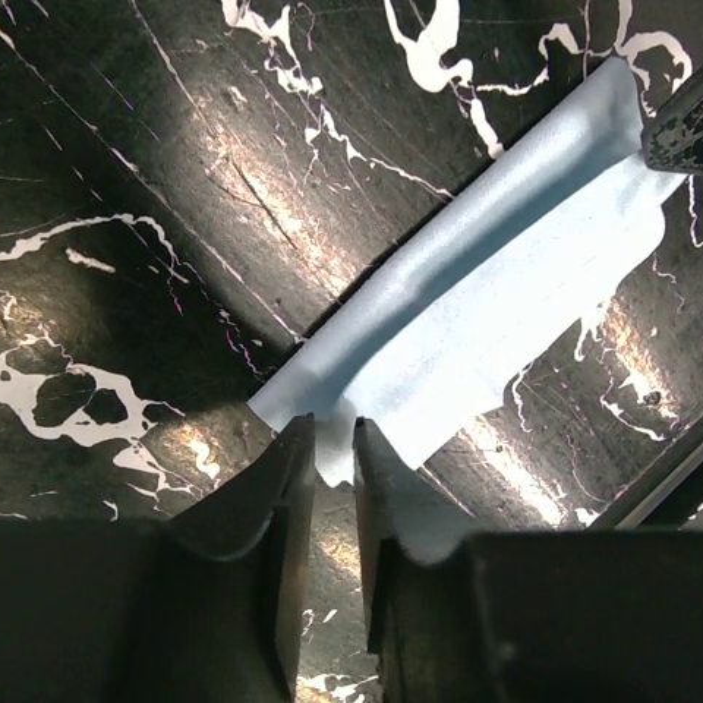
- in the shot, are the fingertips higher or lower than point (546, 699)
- higher
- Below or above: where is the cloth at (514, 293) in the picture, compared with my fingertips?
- above
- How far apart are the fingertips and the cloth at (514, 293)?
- 7.0 cm
